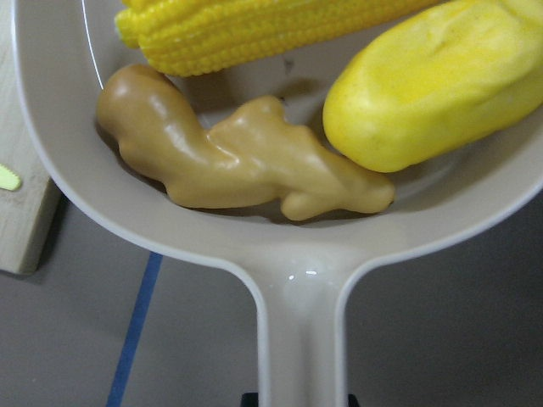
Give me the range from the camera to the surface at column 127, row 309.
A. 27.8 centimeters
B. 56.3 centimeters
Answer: A. 27.8 centimeters
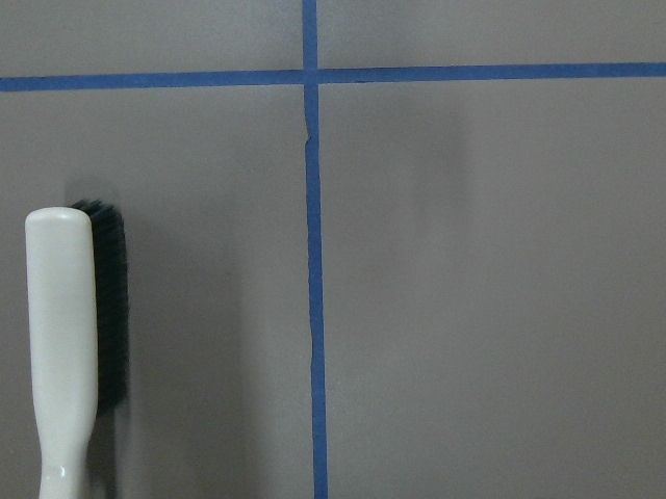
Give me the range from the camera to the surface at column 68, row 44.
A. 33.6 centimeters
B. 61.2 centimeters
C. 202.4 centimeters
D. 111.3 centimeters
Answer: A. 33.6 centimeters
